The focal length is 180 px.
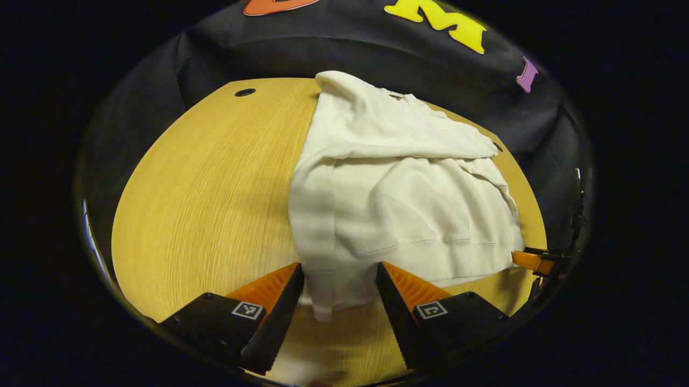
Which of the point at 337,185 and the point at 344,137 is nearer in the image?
the point at 337,185

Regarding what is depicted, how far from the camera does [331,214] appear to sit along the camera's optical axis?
0.521 feet

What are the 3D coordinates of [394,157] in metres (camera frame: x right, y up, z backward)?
(0.069, 0.060, -0.219)

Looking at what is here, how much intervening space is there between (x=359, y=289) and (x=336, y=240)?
0.185ft

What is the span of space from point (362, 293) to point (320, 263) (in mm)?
49

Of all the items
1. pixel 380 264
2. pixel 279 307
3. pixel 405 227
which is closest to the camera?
pixel 279 307

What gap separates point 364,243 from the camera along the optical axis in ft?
0.485

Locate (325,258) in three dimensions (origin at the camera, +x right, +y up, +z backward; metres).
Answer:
(-0.016, -0.060, -0.138)

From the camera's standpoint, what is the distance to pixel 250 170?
0.182 m

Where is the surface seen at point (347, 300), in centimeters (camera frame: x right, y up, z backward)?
(0.4, -10.3, -12.6)

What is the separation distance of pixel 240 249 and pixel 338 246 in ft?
0.305

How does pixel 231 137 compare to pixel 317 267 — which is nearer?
pixel 317 267

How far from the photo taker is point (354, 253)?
0.144m

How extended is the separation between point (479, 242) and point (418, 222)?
4.31 inches

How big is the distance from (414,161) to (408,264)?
149mm

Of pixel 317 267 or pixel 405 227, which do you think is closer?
pixel 317 267

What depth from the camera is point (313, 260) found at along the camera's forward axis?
0.446 feet

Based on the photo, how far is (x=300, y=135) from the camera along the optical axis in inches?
9.01

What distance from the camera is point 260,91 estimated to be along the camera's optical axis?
30.9 centimetres

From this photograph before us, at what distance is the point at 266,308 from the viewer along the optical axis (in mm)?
68

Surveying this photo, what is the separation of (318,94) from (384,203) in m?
0.323

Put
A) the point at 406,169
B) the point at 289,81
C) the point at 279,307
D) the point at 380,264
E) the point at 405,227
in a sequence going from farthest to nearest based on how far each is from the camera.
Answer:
the point at 289,81 → the point at 406,169 → the point at 405,227 → the point at 380,264 → the point at 279,307

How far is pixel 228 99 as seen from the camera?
0.911ft
